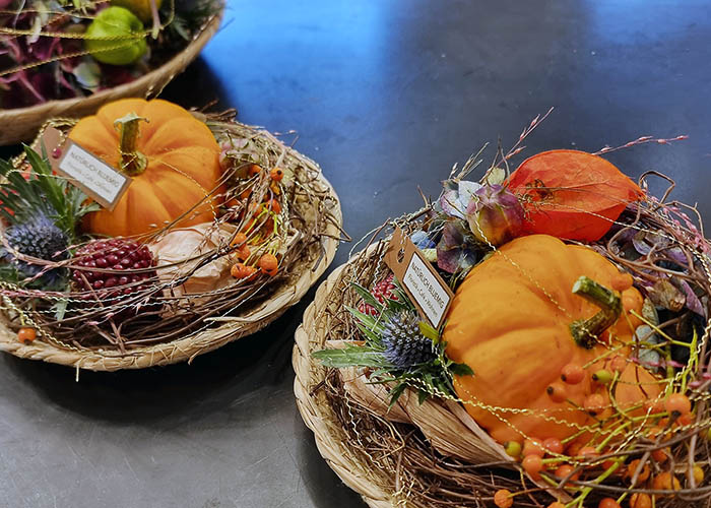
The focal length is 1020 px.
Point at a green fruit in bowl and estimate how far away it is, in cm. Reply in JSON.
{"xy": [116, 37], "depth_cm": 79.4}
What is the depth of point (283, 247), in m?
0.64
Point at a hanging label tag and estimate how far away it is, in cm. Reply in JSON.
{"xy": [418, 278], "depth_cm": 52.3}
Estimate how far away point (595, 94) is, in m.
0.86
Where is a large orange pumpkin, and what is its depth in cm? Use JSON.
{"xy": [536, 338], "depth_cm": 49.0}
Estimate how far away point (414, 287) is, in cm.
52.7
